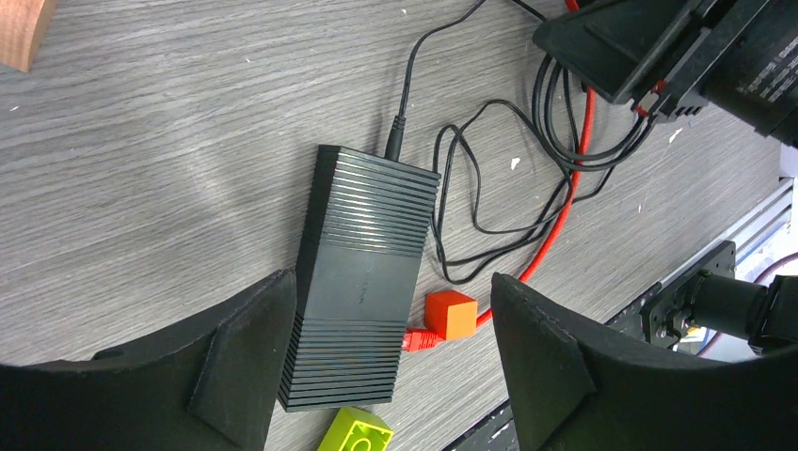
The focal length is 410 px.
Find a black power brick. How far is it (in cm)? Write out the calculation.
Position in the image: (363, 272)
Endpoints: (332, 408), (380, 157)
Size in pixels = sqrt((380 - 332)**2 + (408 - 157)**2) = 256 px
Real size ~ 13.7 cm
Depth = focal length * real size / size in pixels = 410 * 13.7 / 256 = 21.9 cm
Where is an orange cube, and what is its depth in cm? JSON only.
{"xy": [451, 314], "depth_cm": 25.7}
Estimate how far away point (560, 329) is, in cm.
8.7
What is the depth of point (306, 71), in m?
0.210
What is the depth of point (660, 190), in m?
0.416
